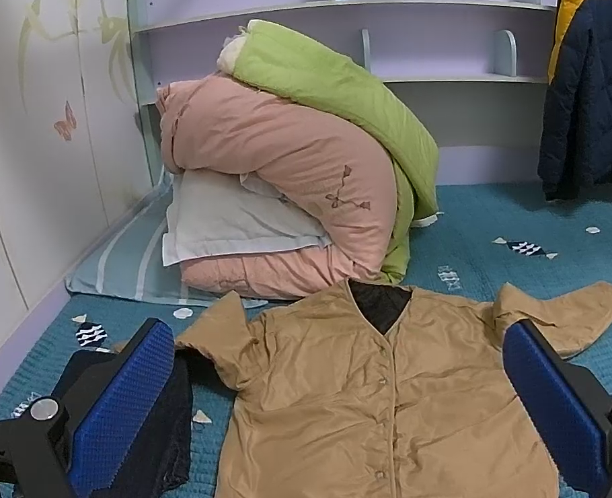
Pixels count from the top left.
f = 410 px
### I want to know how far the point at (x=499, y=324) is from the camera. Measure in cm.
62 centimetres

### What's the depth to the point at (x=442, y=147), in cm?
122 centimetres

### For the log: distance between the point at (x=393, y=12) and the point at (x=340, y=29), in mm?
163 millimetres

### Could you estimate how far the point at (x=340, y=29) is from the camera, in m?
1.06 metres

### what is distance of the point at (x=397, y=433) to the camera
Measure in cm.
50 centimetres

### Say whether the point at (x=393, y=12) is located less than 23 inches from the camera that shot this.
no

